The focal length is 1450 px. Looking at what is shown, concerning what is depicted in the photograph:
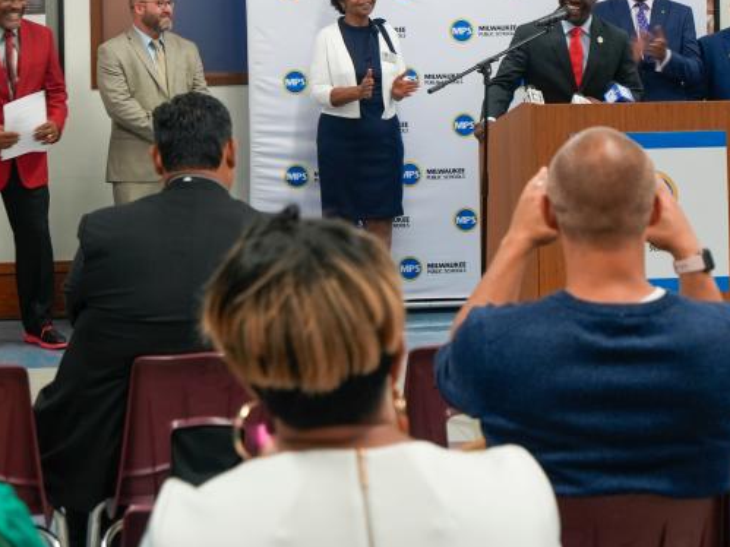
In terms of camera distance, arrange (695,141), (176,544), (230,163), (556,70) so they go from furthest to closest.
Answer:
1. (556,70)
2. (695,141)
3. (230,163)
4. (176,544)

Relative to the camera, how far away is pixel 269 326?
4.79 feet

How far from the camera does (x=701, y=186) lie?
191 inches

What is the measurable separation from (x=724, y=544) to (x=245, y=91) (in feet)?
21.6

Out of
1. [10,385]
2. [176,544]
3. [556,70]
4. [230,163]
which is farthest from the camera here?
[556,70]

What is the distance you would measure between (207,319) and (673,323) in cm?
78

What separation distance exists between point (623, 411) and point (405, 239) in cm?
615

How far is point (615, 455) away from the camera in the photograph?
2.05m

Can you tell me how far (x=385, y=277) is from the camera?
1.50 m

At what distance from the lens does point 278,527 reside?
1421 millimetres

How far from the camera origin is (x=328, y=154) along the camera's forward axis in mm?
7765

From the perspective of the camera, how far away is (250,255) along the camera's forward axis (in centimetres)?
151

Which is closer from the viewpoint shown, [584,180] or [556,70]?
[584,180]

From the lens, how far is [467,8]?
26.7 feet

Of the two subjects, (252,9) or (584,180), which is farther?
(252,9)

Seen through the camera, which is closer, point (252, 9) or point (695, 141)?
point (695, 141)

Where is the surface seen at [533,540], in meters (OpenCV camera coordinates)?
(0.17, 0.27, 1.46)

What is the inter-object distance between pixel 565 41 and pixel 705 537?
4604mm

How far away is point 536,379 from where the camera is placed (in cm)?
205

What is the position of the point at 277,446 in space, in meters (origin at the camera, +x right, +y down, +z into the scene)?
(-0.09, 0.18, 1.54)

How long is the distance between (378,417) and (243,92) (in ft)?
23.1

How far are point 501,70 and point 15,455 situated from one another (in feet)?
13.1

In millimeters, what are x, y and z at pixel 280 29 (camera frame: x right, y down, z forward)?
(-469, -1348, 8019)
